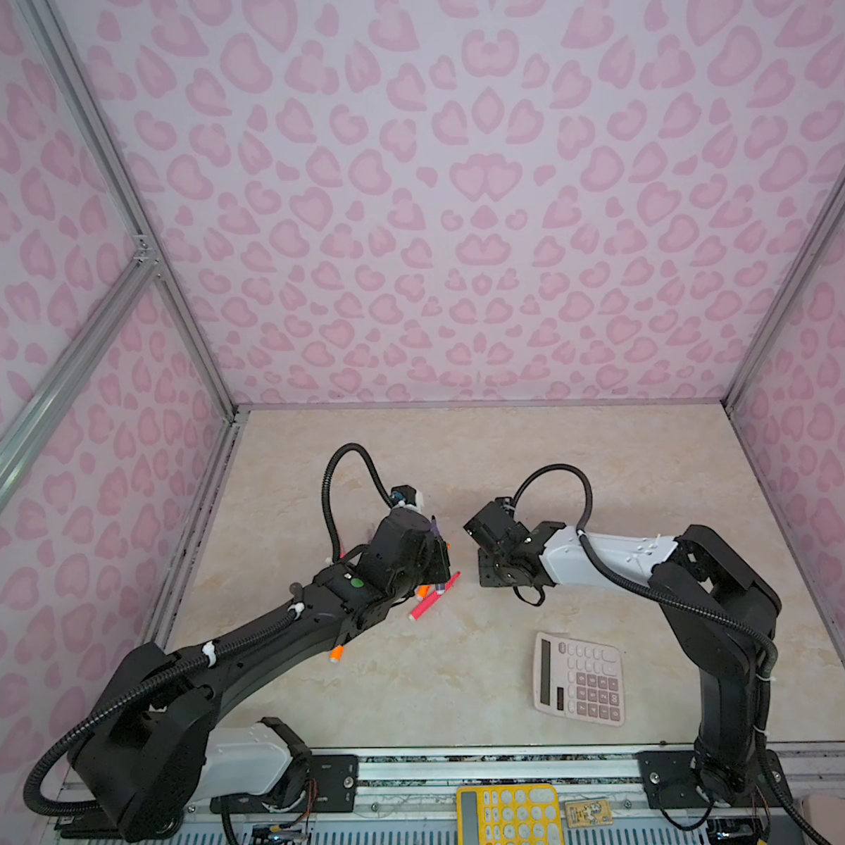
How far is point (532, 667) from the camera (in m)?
0.81
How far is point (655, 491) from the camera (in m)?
1.08
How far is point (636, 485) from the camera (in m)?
1.09
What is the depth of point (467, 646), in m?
0.88
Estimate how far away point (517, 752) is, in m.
0.78
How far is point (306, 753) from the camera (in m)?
0.67
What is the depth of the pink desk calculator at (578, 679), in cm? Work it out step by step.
True span ≈ 11.6 cm
Opposite edges: (572, 717), (585, 641)
Span in the image = √((585 - 572)² + (717 - 641)²) = 77 px
Focal length ≈ 530 px
Distance = focal length · true span / span in the image = 530 · 11.6 / 77 = 79.8 cm
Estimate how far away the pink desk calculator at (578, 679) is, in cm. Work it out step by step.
True span ≈ 14.7 cm
Opposite edges: (532, 671), (623, 687)
Span in the image = √((623 - 532)² + (687 - 671)²) = 92 px
Distance = focal length · true span / span in the image = 530 · 14.7 / 92 = 84.7 cm
